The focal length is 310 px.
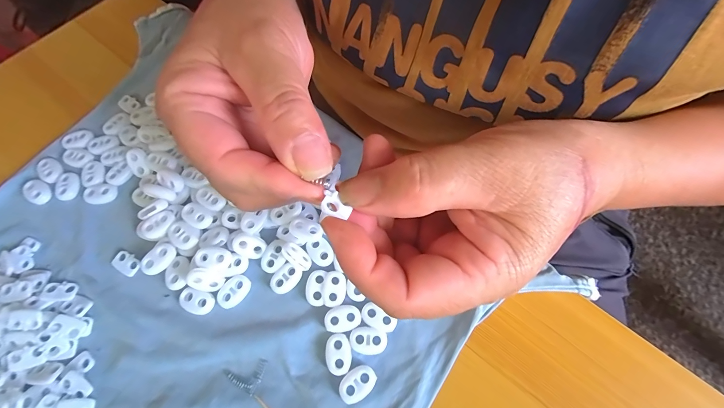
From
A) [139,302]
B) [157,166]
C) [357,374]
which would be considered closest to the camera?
[357,374]

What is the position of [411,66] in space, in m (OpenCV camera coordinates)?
(0.028, -0.078, 0.178)

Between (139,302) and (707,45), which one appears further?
(139,302)

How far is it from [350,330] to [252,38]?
161 mm

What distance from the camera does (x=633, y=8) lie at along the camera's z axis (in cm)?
12.2

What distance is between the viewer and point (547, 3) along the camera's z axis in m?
0.130

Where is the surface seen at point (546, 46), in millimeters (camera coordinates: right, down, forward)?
(84, -71, 142)

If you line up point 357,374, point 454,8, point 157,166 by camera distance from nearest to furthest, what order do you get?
1. point 454,8
2. point 357,374
3. point 157,166

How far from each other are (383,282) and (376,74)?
0.132 metres

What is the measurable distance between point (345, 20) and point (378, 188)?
124 millimetres

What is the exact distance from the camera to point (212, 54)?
12.6cm

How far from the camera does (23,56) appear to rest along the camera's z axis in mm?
295

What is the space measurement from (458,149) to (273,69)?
2.95 inches

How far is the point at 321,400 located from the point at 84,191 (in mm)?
223

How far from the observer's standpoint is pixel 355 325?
192mm

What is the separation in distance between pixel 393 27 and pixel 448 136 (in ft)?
0.238

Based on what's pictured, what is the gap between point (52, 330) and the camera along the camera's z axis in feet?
0.627

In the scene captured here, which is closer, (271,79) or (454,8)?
(271,79)

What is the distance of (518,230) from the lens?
0.366 ft

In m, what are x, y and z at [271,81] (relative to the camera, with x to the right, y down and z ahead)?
(-0.034, -0.046, 0.117)

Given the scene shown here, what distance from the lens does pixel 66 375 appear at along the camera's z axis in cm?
18.6

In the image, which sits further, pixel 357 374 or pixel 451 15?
pixel 357 374

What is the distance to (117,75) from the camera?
14.83 inches
